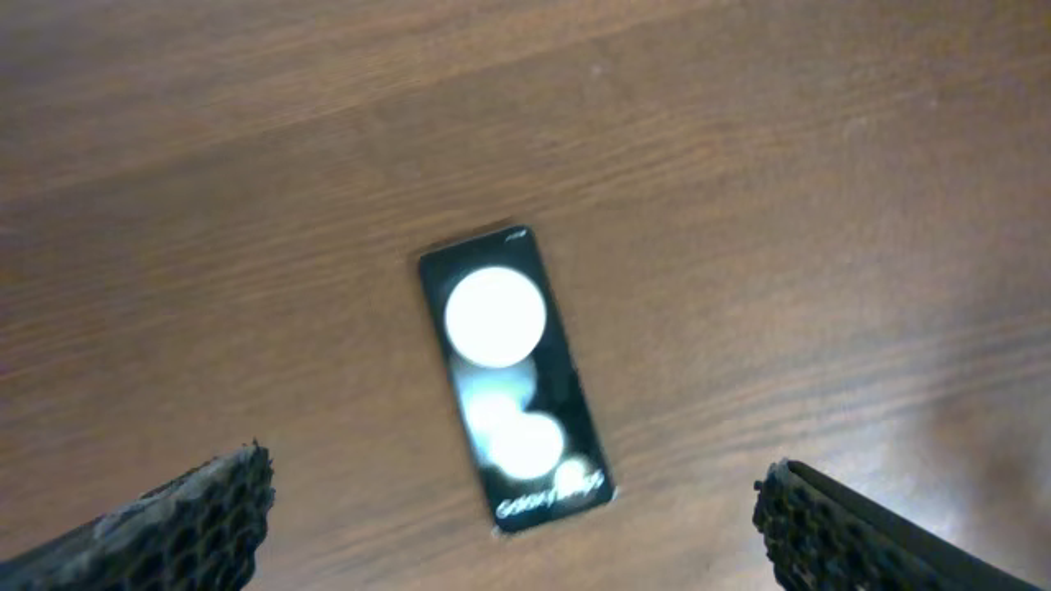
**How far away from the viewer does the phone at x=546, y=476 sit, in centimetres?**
29.5

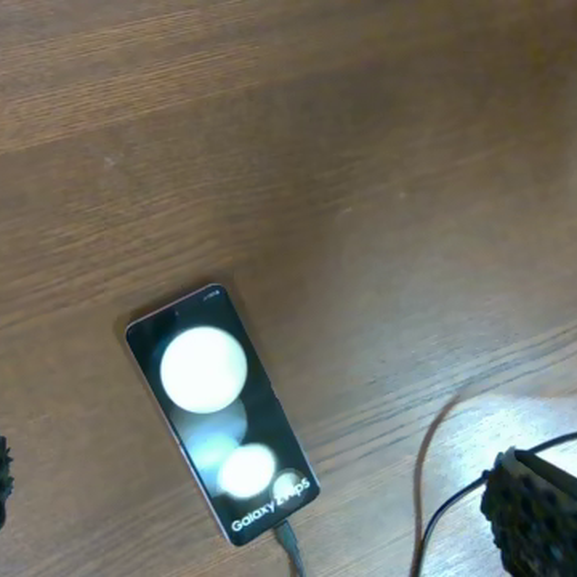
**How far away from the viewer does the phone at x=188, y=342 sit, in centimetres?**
33.2

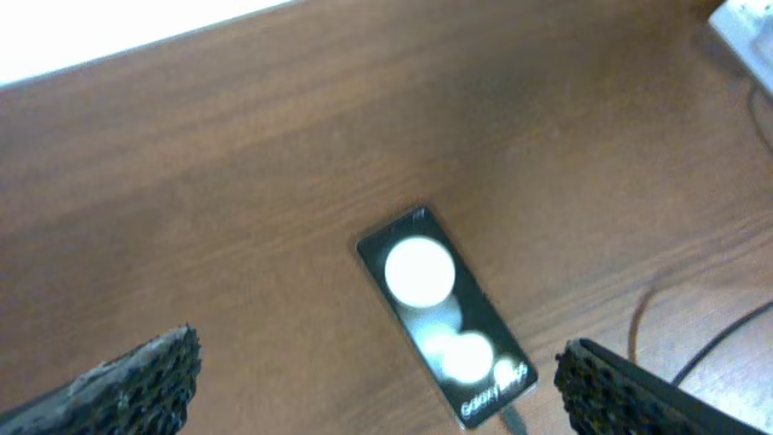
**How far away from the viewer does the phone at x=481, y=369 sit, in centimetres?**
29.4

